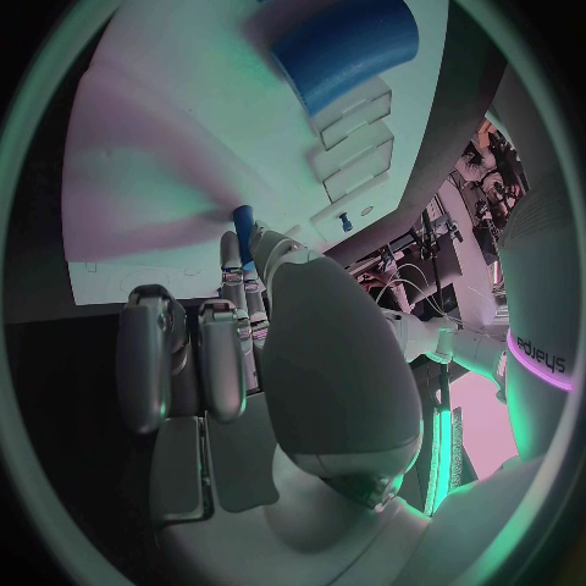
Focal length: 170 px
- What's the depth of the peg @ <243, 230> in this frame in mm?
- Approx. 125 mm.
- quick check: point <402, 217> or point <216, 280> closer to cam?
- Point <216, 280>.
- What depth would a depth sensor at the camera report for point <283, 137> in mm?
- Approx. 92 mm.
